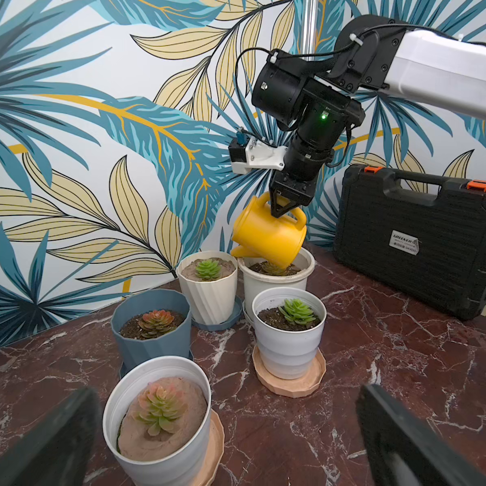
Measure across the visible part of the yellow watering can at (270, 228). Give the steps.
True size ≈ 13.0 cm
Edge pixels: (235, 221), (304, 236)
Size in pixels = √((304 - 235)² + (236 - 221)²) = 71 px
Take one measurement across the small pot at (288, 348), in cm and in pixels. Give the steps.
True size ≈ 11.2 cm
Edge pixels: (253, 325), (320, 340)
Size in pixels = √((320 - 253)² + (340 - 325)²) = 69 px
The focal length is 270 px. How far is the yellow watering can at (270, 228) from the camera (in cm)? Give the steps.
Depth = focal length × true size / size in pixels = 270 × 13.0 / 71 = 49.4 cm
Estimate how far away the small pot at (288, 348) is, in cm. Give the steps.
Depth = focal length × true size / size in pixels = 270 × 11.2 / 69 = 43.8 cm
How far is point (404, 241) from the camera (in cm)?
67.9
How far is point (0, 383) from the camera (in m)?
0.508
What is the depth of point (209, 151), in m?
0.803
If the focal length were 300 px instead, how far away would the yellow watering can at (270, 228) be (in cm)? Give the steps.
Depth = focal length × true size / size in pixels = 300 × 13.0 / 71 = 54.9 cm
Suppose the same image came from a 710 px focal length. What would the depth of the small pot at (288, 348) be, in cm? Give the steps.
Depth = focal length × true size / size in pixels = 710 × 11.2 / 69 = 115.2 cm
